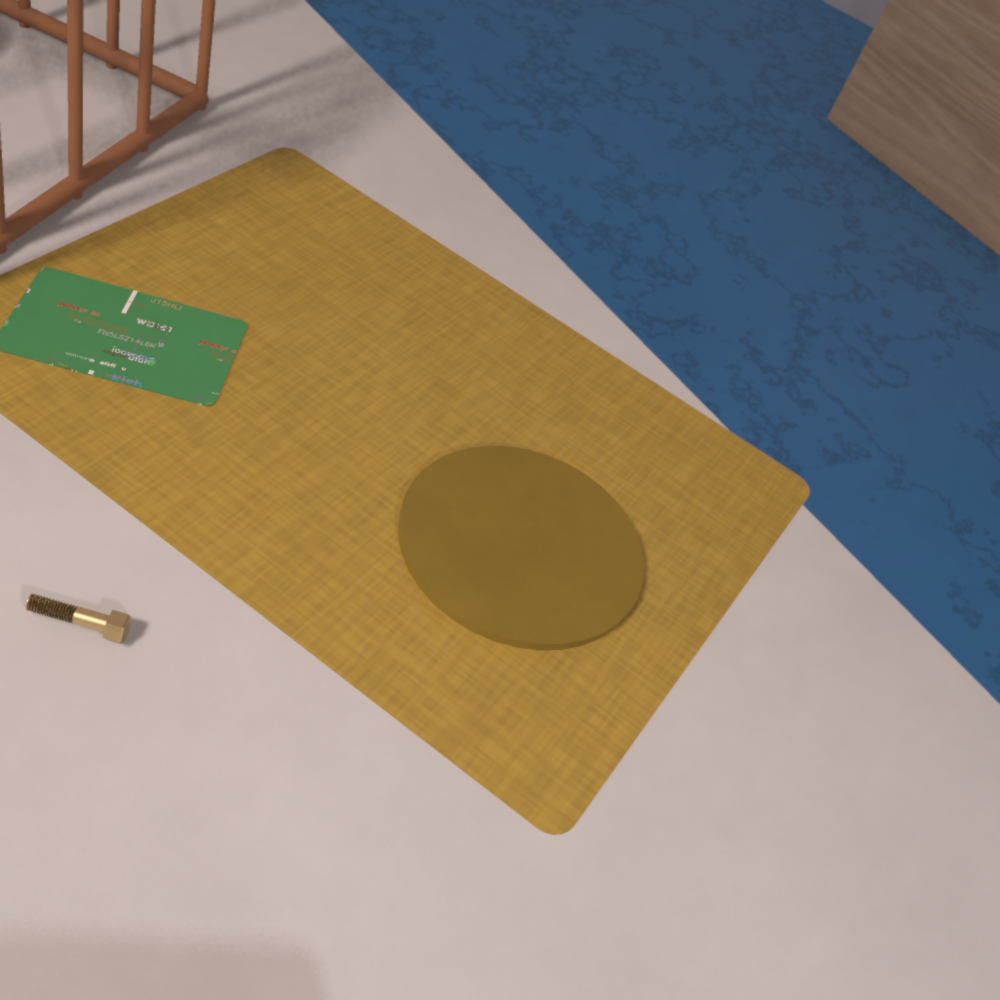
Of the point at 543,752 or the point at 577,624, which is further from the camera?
the point at 577,624

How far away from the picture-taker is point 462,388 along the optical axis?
491 mm

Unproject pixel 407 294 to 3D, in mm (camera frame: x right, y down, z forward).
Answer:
(-42, -94, 523)

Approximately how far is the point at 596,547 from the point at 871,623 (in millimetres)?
118

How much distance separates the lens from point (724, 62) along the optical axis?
264.5cm

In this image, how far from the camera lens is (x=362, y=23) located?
2.308m

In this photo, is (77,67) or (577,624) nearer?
(577,624)

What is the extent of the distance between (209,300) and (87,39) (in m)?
0.191

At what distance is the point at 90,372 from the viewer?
1.440 ft

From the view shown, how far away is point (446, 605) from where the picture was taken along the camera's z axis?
0.406 metres

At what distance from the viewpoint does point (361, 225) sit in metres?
0.549

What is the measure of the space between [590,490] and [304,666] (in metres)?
0.145

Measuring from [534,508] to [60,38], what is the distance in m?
0.357

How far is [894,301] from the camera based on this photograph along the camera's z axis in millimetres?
2142

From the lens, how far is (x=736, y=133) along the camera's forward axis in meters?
2.424

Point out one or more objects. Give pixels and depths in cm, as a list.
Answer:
- coaster [520, 548]: 43.4 cm

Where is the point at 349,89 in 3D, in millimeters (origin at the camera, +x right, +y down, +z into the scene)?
(-83, -225, 629)

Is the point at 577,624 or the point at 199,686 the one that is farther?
the point at 577,624
